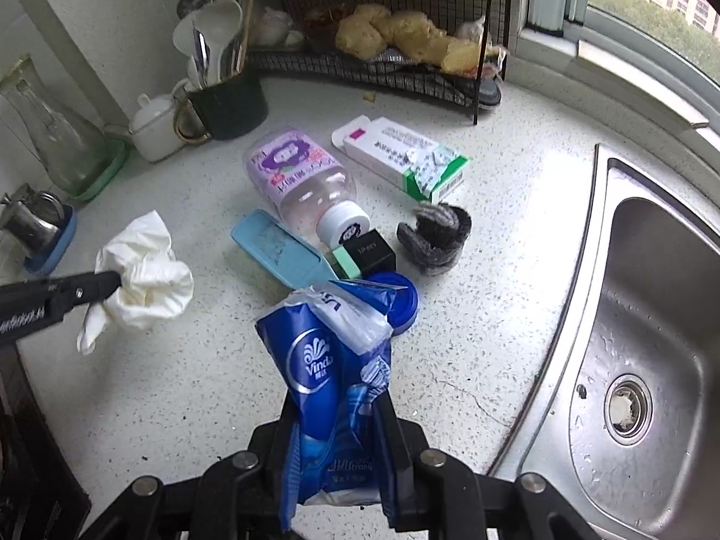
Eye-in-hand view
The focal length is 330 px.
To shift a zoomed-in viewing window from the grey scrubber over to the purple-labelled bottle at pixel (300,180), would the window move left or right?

Left

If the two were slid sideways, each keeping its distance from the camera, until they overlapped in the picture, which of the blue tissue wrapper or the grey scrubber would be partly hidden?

The grey scrubber

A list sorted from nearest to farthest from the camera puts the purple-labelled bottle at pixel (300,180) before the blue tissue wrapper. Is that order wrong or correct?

Wrong

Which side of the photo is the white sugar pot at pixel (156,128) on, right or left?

Left

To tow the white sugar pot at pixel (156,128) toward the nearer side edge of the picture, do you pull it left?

Yes

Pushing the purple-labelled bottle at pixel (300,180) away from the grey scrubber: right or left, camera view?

Left

